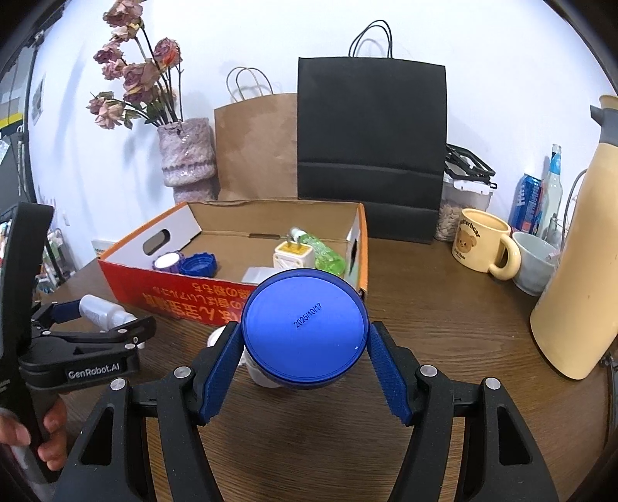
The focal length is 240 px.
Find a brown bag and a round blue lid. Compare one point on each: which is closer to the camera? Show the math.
Brown bag: at (256, 146), depth ~ 42.8 cm
Round blue lid: at (304, 326), depth ~ 11.3 cm
Depths: 11.3 < 42.8
Closer: round blue lid
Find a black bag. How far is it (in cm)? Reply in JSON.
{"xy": [370, 142], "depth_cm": 33.9}
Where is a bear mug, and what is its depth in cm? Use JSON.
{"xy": [481, 247], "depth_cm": 28.9}
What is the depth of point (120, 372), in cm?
9.7
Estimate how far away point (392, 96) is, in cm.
29.1
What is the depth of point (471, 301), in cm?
25.2
